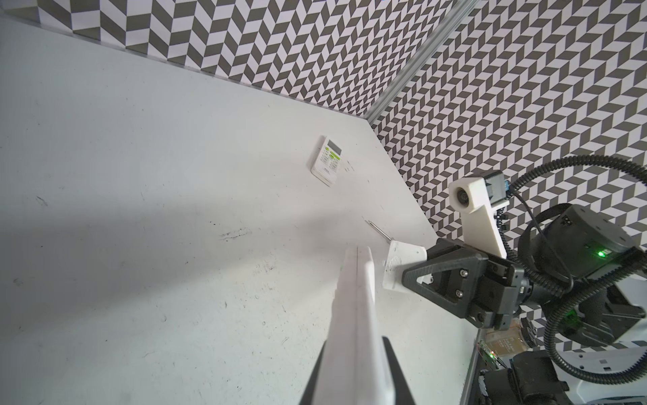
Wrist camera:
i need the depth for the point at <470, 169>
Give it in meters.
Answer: 0.713 m
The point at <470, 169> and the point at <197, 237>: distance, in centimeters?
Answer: 73.5 cm
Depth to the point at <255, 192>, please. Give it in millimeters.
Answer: 349 mm
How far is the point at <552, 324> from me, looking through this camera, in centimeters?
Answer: 24.4 cm
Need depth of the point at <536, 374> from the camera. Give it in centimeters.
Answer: 42.1 cm
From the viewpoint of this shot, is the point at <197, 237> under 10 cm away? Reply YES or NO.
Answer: NO
